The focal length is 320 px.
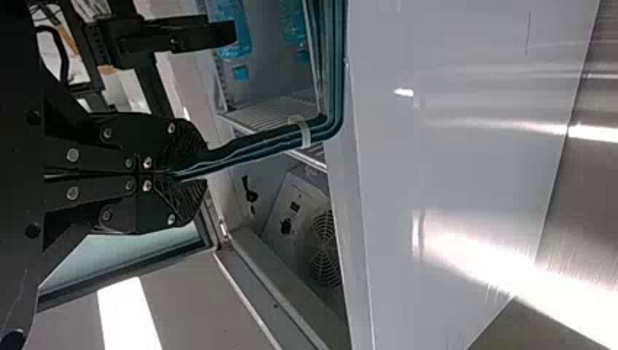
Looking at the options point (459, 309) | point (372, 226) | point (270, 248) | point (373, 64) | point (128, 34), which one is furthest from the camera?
point (270, 248)

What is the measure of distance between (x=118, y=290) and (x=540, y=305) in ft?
4.43

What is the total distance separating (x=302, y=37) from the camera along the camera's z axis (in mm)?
636

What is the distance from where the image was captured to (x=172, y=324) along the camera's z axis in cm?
117.9

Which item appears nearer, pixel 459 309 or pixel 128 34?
pixel 128 34

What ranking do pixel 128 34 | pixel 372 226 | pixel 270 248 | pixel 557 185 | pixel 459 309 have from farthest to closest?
pixel 270 248 → pixel 557 185 → pixel 459 309 → pixel 128 34 → pixel 372 226

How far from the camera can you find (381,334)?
0.34 m

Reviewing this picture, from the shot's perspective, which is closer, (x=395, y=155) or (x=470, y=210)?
(x=395, y=155)

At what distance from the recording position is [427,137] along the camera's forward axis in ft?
0.95

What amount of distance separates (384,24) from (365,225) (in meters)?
0.16

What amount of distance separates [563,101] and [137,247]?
912mm

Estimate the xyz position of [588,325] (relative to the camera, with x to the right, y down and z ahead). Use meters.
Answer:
(0.567, 0.310, 0.638)

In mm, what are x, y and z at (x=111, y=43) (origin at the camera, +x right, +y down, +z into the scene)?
(-221, -146, 350)

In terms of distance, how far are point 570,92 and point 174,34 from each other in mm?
590

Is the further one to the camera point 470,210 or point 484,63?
point 470,210

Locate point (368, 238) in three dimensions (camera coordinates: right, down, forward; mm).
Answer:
(51, 57, 276)

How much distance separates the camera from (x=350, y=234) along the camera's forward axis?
283mm

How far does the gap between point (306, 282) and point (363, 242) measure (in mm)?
378

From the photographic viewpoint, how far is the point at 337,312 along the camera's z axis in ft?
1.79

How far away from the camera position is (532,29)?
14.18 inches

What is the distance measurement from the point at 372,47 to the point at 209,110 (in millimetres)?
550

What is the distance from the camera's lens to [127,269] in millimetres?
764

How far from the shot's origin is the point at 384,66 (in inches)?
9.07
